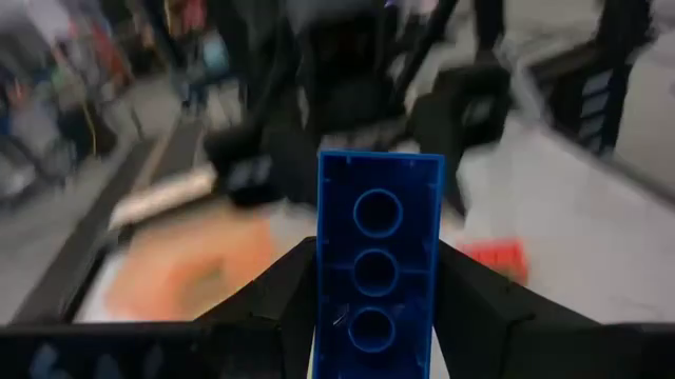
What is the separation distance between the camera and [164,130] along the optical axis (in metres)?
3.654

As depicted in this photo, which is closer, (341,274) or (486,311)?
(486,311)

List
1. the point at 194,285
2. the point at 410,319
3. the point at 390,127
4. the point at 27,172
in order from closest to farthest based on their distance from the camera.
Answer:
the point at 410,319 → the point at 390,127 → the point at 194,285 → the point at 27,172

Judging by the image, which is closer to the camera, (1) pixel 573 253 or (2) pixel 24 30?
(1) pixel 573 253

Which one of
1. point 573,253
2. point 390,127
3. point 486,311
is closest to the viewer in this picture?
point 486,311

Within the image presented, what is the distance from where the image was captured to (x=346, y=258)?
8.8 cm

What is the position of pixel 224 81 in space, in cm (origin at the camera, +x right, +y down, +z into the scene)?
(-30.9, -29.5, 90.2)

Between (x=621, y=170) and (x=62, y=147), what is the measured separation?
15.450 ft

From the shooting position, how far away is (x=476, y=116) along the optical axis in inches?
8.26

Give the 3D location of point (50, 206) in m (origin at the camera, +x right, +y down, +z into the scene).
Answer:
(-2.631, 0.129, 3.059)

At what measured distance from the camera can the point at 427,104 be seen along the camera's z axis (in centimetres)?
18.0

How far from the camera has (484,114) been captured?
0.687 feet

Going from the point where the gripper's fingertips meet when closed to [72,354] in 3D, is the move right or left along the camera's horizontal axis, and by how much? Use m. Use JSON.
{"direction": "left", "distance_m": 0.038}

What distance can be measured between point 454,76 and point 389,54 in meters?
0.040

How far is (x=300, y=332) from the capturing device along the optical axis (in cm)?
7.1

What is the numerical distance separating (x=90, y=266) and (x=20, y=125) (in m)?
4.264

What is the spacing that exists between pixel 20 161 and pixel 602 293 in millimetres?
4782

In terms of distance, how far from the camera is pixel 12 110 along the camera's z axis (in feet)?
11.419

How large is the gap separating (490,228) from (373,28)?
272 mm

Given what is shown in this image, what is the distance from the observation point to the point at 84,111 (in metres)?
3.492

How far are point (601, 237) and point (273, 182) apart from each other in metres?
0.317

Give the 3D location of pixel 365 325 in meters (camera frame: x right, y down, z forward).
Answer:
(0.007, 0.035, 0.090)

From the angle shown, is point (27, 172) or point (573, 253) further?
point (27, 172)

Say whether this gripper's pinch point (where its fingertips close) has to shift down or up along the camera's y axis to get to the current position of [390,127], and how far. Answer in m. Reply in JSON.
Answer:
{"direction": "up", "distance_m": 0.058}

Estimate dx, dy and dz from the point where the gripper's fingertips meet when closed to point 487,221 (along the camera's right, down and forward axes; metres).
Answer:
(0.155, 0.013, 0.273)

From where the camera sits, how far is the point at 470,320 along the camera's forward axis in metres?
0.072

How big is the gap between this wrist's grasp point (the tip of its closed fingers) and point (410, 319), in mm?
27
